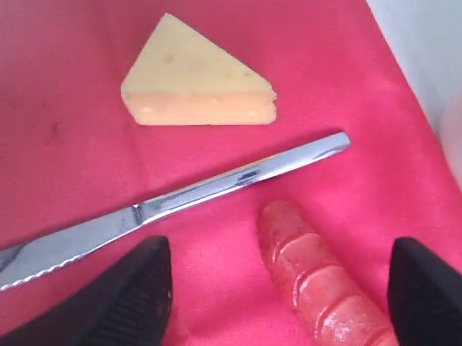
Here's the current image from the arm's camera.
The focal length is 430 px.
- What side-to-side motion aligns the claw with the sausage near column 320, row 292?
- right 1.6 centimetres
- To point my fingers straight at the sausage near column 320, row 292, up or down in my image?
- down
- Along the tool's pointing axis, how far past the tip is the sausage near column 320, row 292?
- 4.5 centimetres
